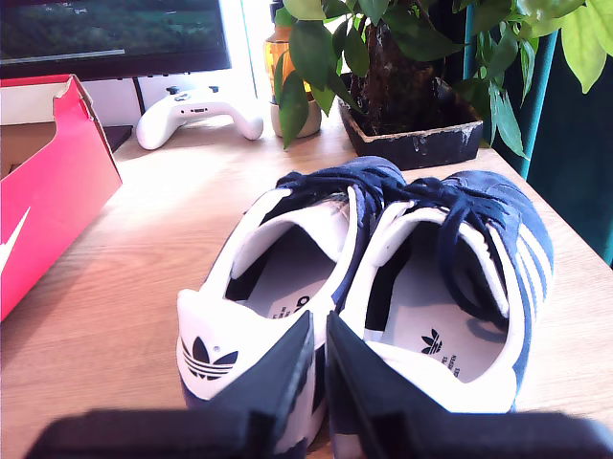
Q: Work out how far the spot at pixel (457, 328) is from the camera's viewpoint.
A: 22.3 centimetres
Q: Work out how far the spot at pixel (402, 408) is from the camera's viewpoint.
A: 7.9 centimetres
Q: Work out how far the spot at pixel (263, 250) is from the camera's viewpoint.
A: 26.1 centimetres
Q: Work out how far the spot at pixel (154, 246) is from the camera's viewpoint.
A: 37.3 centimetres
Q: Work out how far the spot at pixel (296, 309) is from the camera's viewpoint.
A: 26.2 centimetres
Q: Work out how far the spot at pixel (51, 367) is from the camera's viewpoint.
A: 27.4 centimetres
